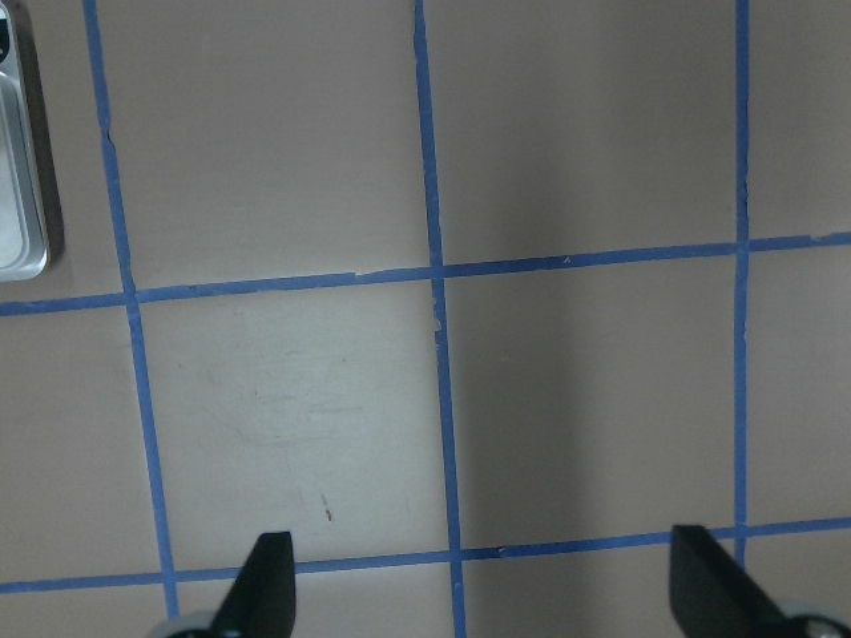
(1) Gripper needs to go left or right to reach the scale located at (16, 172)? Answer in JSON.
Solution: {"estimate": "left"}
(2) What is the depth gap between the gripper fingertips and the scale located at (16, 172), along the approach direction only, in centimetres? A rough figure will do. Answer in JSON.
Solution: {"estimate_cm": 29}
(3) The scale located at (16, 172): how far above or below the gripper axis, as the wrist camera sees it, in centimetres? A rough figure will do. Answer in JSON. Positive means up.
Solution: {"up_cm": 13}
